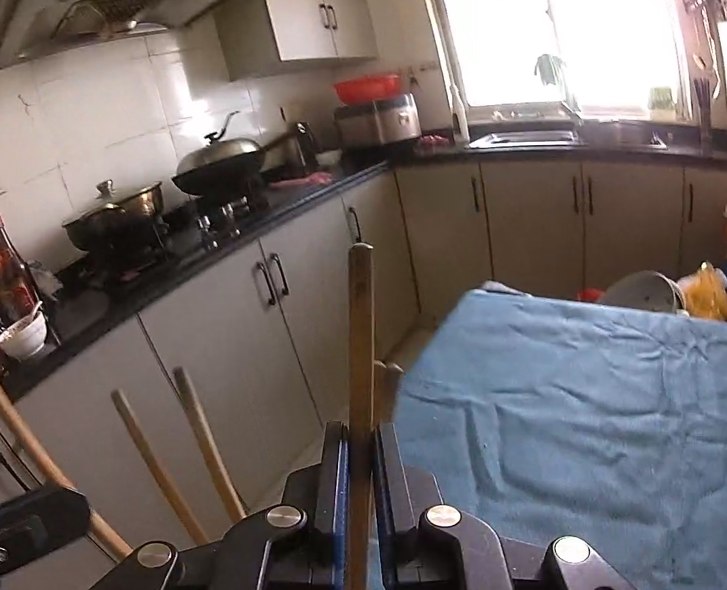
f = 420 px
depth separation the blue-clothed table at (632, 401) to the metal bowl at (643, 292) (cm): 37.3
the point at (234, 107) depth estimate (cm): 156.0
camera range to the point at (402, 357) (cm): 169.6
Distance (the metal bowl at (643, 292), the blue-clothed table at (632, 401)) (cm): 49.4
greater camera distance (the point at (380, 492), the point at (442, 339)): point at (442, 339)
sensor-to-point at (624, 502) distance (cm): 24.8
the point at (527, 571) z-depth (cm): 6.1
